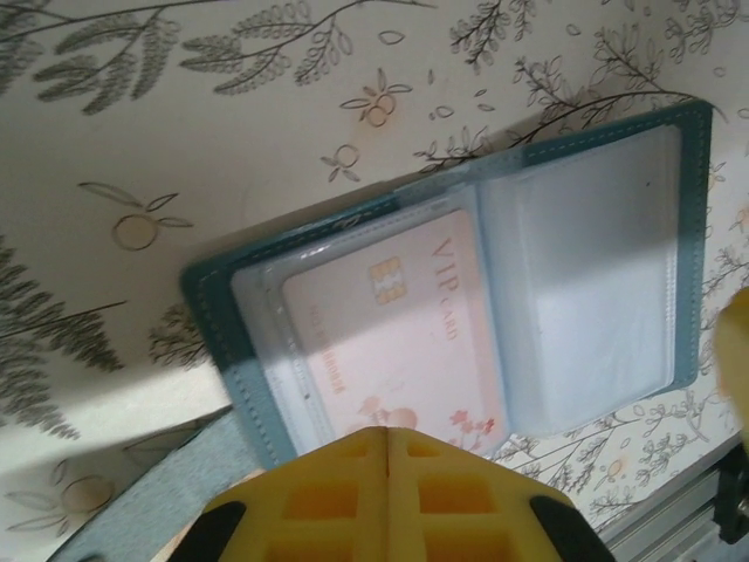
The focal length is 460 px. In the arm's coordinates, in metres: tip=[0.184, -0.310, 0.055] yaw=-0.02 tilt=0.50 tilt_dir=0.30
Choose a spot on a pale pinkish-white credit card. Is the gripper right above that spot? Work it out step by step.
Pale pinkish-white credit card: pixel (391, 316)
Going straight down, the gripper lands at: (329, 378)
Offset right in the image: about 0.018 m
Offset up in the image: about 0.014 m
Image right, in the arm's axes = (cos(yaw), sin(yaw)) = (cos(-0.02), sin(-0.02)) = (1.000, -0.020)
Image up, in the arm's axes = (-sin(yaw), cos(yaw)) = (0.020, 1.000)
Move = offset right * image right + offset up * image up = 0.018 * (1.000, -0.020) + 0.014 * (0.020, 1.000) = (0.018, 0.014) m
Target = tip + move = (0.184, -0.310) + (0.018, 0.014) = (0.202, -0.296) m
Distance to move = sqrt(0.018^2 + 0.014^2) = 0.023 m
Lined up (within 0.02 m)? 0.023 >= 0.02, so no
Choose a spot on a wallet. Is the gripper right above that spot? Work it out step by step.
Wallet: pixel (516, 292)
Going straight down, the gripper lands at: (329, 378)
Offset right in the image: about 0.058 m
Offset up in the image: about 0.016 m
Image right, in the arm's axes = (cos(yaw), sin(yaw)) = (cos(-0.02), sin(-0.02)) = (1.000, -0.020)
Image up, in the arm's axes = (-sin(yaw), cos(yaw)) = (0.020, 1.000)
Move = offset right * image right + offset up * image up = 0.058 * (1.000, -0.020) + 0.016 * (0.020, 1.000) = (0.058, 0.015) m
Target = tip + move = (0.184, -0.310) + (0.058, 0.015) = (0.242, -0.295) m
Distance to move = sqrt(0.058^2 + 0.015^2) = 0.060 m
Lined up (within 0.02 m)? 0.060 >= 0.02, so no
